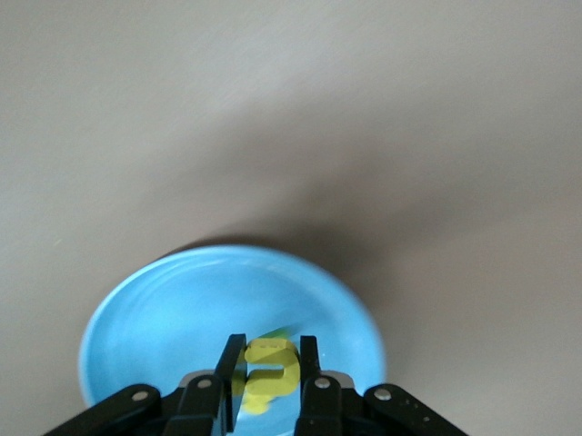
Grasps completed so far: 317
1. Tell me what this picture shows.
A black gripper holds a small yellow object with notches above a round blue plate on a plain greyish-beige surface.
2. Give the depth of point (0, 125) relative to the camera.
20.0 centimeters
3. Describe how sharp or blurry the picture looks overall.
The picture looks somewhat soft and blurry overall.
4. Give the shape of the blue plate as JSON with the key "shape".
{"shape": "round"}
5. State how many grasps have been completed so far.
So far, 317 grasps have been completed.
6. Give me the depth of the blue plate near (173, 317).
23.8 centimeters
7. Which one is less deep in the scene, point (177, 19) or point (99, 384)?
Point (177, 19)
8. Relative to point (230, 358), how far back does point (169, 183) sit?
7.6 centimeters
